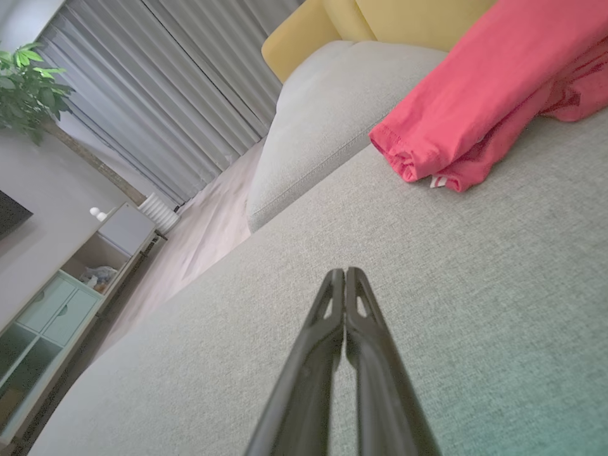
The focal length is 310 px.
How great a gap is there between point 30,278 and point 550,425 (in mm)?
2938

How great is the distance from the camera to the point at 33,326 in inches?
72.82

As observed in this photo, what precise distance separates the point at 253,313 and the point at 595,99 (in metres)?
0.285

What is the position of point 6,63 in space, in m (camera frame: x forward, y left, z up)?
(2.700, 2.338, 1.298)

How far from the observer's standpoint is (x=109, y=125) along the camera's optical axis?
3.633m

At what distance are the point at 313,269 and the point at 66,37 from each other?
163.39 inches

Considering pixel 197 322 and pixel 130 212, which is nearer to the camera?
pixel 197 322

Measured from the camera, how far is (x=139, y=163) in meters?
3.825

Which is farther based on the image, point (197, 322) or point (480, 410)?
point (197, 322)

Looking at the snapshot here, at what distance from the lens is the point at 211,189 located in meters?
3.464

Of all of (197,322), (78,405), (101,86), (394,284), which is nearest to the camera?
(394,284)

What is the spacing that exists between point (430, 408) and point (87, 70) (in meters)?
4.229

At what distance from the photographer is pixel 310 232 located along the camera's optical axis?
308 mm

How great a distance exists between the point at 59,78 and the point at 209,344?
4.032 metres

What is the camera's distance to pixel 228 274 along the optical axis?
384 millimetres

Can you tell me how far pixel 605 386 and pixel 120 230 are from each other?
305.4cm

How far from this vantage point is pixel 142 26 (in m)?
3.184

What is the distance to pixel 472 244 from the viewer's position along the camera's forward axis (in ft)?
0.553

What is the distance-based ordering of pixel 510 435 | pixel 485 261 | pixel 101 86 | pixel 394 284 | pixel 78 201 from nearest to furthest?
pixel 510 435 → pixel 485 261 → pixel 394 284 → pixel 78 201 → pixel 101 86

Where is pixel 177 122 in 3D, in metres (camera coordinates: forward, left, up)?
(3.613, 1.346, 1.122)

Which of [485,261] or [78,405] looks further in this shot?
[78,405]

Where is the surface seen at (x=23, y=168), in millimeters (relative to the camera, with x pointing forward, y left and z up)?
(2761, 2265, 479)

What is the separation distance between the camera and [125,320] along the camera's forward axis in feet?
7.004
